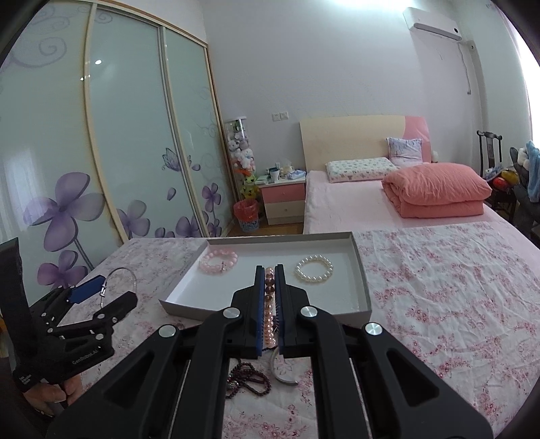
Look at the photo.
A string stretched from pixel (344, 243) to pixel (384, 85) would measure 7 ft.
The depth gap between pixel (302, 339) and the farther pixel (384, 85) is 5 ft.
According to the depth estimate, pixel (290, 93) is 6 ft from the camera.
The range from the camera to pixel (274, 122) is 7 ft.
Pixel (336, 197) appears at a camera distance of 5 ft.
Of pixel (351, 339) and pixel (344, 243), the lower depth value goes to pixel (351, 339).
